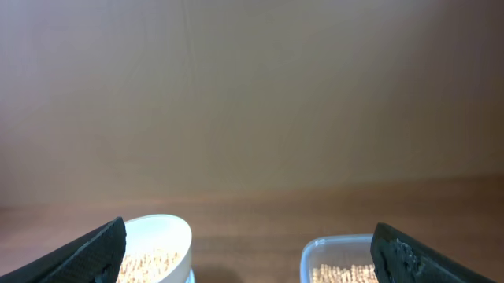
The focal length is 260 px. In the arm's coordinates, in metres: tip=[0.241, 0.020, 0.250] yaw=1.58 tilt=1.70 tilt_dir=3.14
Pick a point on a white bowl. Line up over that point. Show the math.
White bowl: pixel (158, 231)
Going straight down, the gripper lands: below the picture
Error right in the picture ≈ -0.183 m
Error up in the picture ≈ 0.282 m
Picture right, in the arm's axes = (cos(yaw), sin(yaw)) = (cos(1.58), sin(1.58)) = (-0.009, 1.000)
Picture up, in the arm's axes = (-sin(yaw), cos(yaw)) = (-1.000, -0.009)
Move = error right × picture right + error up × picture up = -0.183 × (-0.009, 1.000) + 0.282 × (-1.000, -0.009) = (-0.280, -0.186) m
Target = tip + move = (0.241, 0.020) + (-0.280, -0.186) = (-0.039, -0.166) m
Length of the move = √((-0.280)² + (-0.186)²) = 0.336 m
Lined up before moving (within 0.02 m)? 0.336 ≥ 0.02, so no
